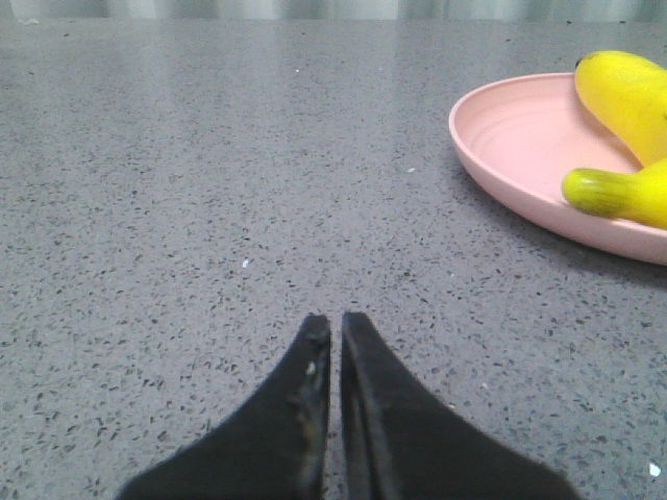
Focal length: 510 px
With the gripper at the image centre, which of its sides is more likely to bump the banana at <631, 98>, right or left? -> right
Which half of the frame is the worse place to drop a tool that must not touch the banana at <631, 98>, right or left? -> right
